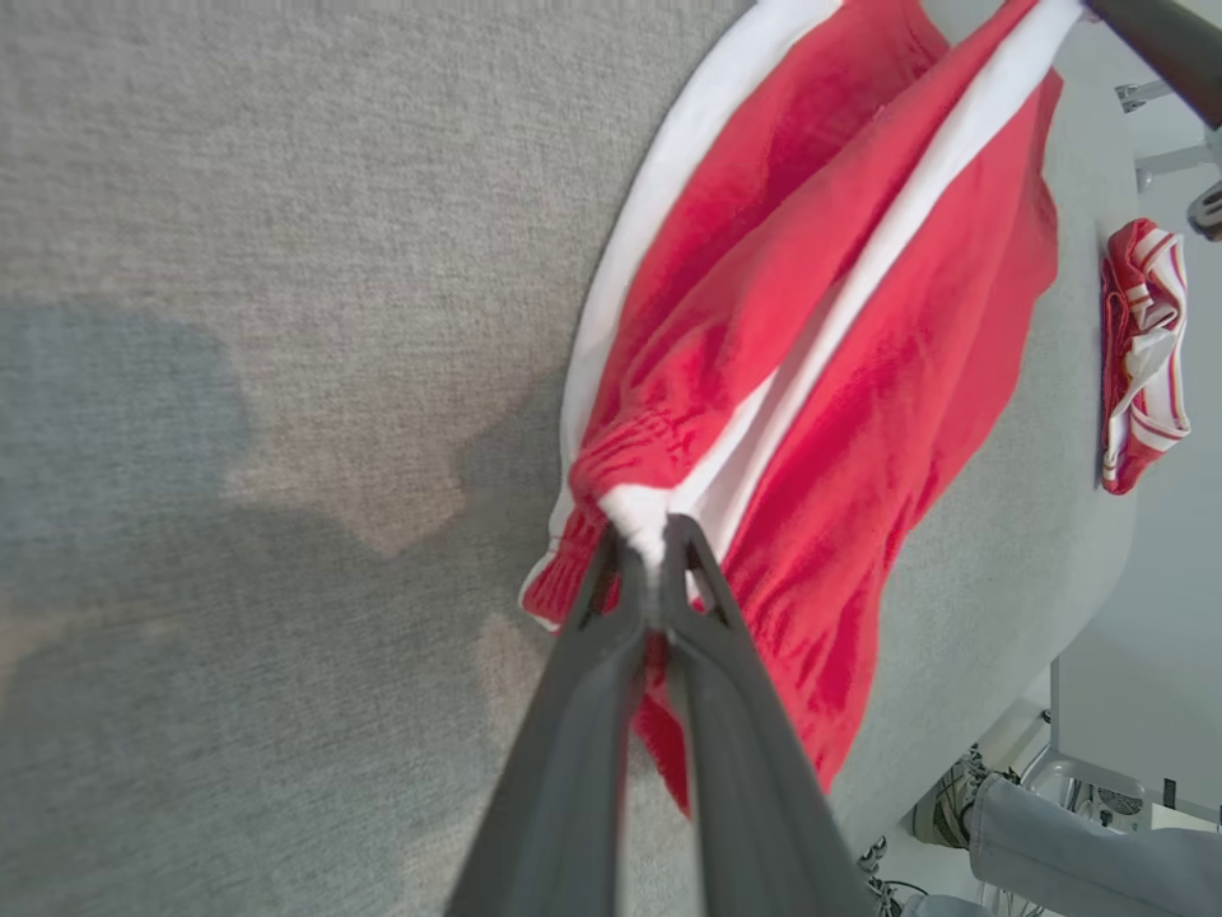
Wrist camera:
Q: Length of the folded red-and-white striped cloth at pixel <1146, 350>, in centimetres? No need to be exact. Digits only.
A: 18
